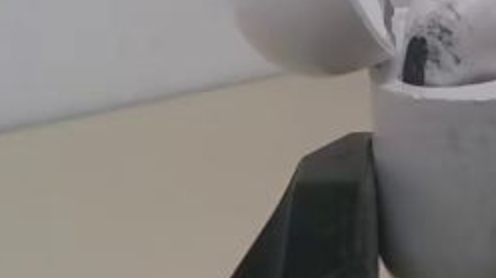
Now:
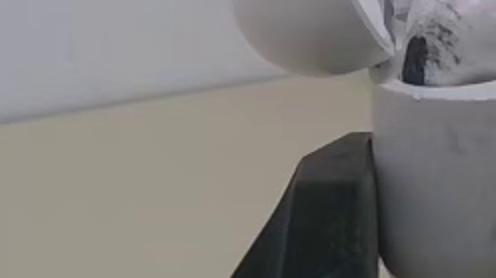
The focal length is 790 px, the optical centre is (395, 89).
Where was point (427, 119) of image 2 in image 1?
moved
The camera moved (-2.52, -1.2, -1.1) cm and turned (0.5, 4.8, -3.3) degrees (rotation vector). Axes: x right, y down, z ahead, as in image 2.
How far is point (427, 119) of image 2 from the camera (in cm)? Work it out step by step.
Match in image 1: it moved, so can't triangulate
Estimated depth ≈ 8.0 cm
